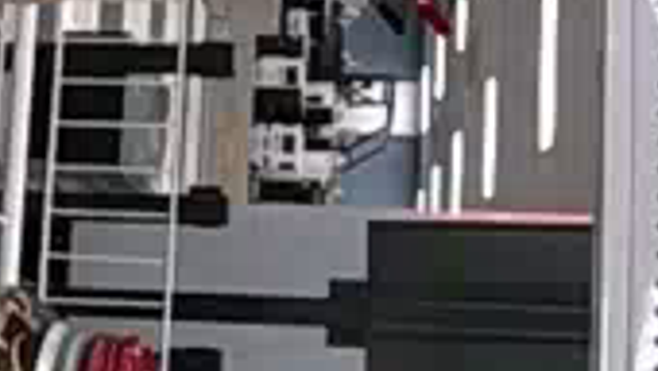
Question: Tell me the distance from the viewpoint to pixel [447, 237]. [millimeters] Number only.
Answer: 1477

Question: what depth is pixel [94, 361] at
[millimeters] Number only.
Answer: 255

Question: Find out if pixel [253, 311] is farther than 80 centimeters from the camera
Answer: Yes.

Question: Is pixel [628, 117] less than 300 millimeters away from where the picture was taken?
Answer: No.

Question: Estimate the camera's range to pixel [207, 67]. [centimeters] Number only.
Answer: 171.8

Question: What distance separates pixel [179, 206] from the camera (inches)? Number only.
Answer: 65.4

